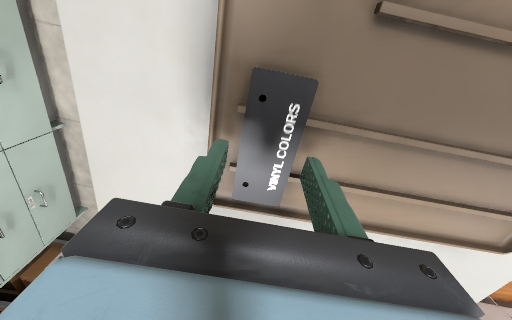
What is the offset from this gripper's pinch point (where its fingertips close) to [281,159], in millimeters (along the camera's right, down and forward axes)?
(15, 0, 19)

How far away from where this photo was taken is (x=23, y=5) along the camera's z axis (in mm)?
839

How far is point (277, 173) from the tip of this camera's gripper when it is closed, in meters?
0.031

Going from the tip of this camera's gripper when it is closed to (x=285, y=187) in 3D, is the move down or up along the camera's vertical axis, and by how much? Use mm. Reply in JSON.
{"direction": "down", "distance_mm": 28}

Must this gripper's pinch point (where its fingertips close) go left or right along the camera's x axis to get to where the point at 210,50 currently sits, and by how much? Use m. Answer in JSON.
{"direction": "left", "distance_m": 0.041}

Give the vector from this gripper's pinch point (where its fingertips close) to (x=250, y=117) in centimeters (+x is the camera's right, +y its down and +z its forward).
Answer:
(-1.2, -3.3, 0.2)

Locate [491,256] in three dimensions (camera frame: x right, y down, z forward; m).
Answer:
(0.289, 0.118, 0.243)

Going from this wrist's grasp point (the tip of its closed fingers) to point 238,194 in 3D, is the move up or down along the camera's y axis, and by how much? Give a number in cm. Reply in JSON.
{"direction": "down", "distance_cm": 3.4}

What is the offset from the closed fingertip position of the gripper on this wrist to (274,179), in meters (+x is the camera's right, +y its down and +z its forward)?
(0.009, 0.018, 0.029)

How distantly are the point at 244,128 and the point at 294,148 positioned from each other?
45 millimetres

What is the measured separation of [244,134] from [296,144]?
0.044 m

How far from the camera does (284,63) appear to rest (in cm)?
14.5

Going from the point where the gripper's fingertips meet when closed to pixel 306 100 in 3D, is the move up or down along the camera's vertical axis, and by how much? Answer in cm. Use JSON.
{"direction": "up", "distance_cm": 4.4}

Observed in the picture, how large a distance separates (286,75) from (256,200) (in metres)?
0.115

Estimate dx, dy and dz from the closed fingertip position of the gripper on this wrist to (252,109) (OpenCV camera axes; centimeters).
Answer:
(-1.0, -3.8, -0.1)

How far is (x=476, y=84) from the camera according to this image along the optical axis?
14.7 centimetres

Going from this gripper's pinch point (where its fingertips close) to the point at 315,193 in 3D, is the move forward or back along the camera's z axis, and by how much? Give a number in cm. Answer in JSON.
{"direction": "back", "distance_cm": 3.4}

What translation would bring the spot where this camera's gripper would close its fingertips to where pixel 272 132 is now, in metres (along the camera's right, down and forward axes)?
(0.006, -0.022, 0.007)

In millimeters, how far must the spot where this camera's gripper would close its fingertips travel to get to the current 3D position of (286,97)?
49

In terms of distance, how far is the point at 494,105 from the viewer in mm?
154
